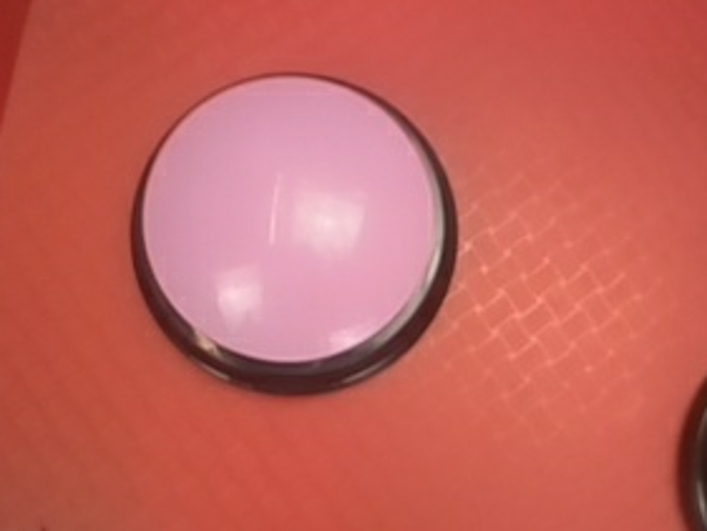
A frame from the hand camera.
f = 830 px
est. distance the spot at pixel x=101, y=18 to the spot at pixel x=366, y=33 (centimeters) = 7.3
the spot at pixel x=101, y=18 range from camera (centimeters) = 24.4
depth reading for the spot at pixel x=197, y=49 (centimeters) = 24.3
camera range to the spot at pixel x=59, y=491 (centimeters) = 23.0
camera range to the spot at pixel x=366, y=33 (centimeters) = 24.4
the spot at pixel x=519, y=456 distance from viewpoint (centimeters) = 23.2
